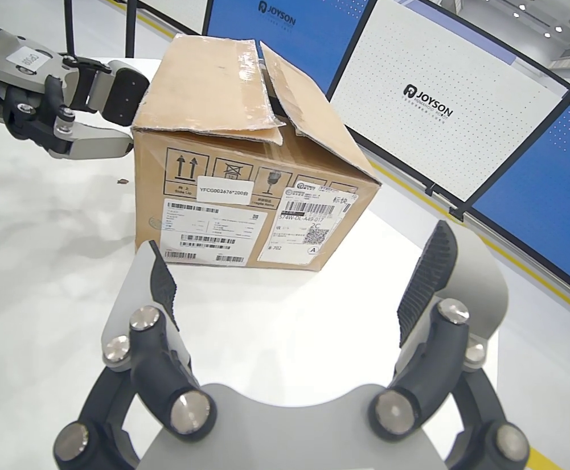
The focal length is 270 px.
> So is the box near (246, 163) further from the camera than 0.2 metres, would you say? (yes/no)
Yes.
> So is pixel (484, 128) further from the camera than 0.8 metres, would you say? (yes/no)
Yes.
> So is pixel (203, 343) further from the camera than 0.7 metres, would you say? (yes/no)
No.
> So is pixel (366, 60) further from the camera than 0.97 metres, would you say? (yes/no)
Yes.
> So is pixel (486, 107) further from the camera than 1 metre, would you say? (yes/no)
Yes.
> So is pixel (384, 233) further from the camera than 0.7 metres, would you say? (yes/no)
No.
